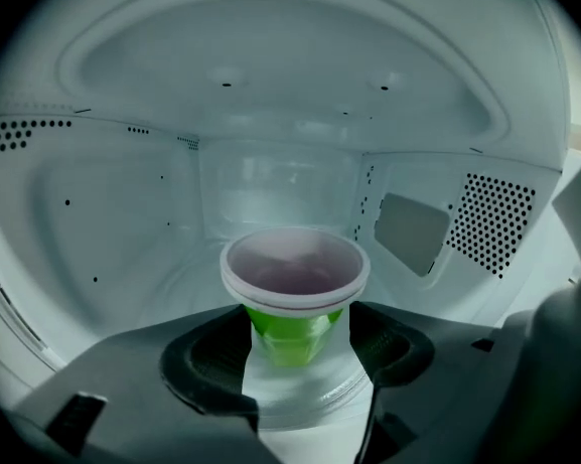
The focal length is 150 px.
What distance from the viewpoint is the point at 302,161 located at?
0.30 m

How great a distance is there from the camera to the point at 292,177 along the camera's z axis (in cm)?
31.1

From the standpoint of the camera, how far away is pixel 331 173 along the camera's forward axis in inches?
12.27

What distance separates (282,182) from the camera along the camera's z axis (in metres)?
0.31

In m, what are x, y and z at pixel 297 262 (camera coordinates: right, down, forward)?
(0.004, 0.019, 0.095)

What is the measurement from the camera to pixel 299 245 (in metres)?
0.10

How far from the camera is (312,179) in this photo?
31.5 cm

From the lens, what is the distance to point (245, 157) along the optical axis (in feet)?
0.94

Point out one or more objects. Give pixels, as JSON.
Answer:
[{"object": "glass turntable", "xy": [300, 395]}, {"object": "green cup", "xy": [291, 323]}]

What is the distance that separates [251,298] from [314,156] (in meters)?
0.31

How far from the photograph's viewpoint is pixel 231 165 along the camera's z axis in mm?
290

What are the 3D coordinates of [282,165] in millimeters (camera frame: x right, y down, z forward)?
(-18, -138, 299)
